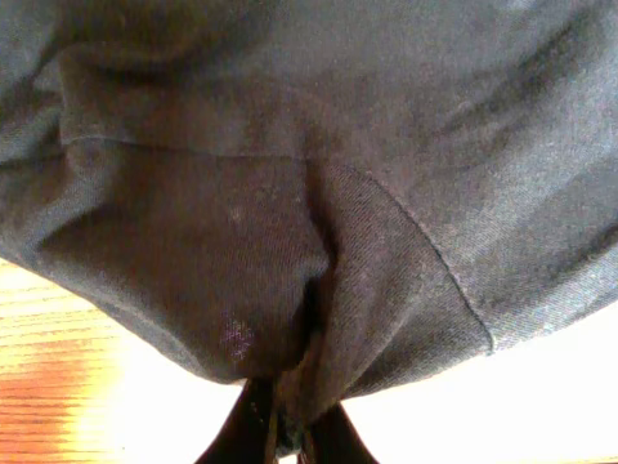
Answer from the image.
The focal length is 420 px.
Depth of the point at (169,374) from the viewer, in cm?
18.7
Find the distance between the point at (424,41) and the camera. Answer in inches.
5.1
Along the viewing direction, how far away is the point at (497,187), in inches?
5.6
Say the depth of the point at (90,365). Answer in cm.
17.7
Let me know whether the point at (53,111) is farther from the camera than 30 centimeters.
no
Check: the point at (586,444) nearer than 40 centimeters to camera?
yes
